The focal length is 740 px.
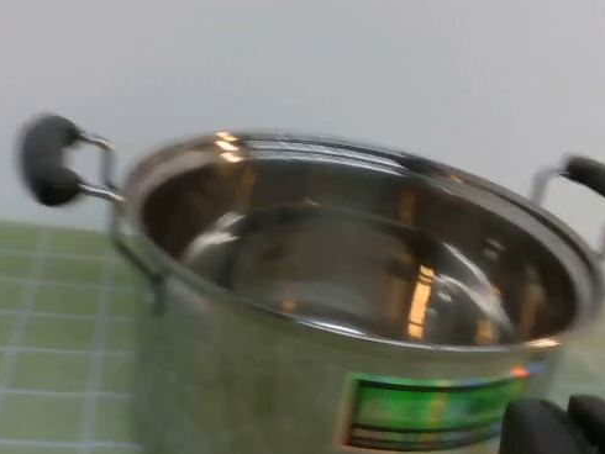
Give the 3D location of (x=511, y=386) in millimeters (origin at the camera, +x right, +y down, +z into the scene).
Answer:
(86, 66, 311)

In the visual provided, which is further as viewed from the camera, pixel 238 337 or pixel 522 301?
pixel 522 301

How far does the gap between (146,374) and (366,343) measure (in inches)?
5.60

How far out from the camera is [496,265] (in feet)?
1.44

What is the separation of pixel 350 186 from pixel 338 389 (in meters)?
0.21

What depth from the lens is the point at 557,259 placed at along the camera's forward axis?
398 mm

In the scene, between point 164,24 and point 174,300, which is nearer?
point 174,300

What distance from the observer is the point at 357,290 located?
484 millimetres

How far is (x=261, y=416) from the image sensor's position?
0.31m

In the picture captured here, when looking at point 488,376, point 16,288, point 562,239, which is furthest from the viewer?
point 16,288

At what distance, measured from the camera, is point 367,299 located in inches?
18.89

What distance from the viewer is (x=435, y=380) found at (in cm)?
29.1

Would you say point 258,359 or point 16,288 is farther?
point 16,288

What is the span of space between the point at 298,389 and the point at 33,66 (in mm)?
378

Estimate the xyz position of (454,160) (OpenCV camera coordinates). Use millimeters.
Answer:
(123, -53, 615)

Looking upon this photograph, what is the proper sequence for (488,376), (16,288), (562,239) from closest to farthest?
(488,376) < (562,239) < (16,288)

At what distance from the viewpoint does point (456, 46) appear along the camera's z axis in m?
0.58

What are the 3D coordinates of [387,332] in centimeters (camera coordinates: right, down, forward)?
(5.3, 6.6, 46.6)

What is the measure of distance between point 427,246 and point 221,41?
22.8 cm

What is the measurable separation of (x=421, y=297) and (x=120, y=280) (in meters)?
0.23

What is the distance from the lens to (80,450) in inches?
15.35

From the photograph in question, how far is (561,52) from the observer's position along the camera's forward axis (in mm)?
587

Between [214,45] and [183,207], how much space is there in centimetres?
18.5
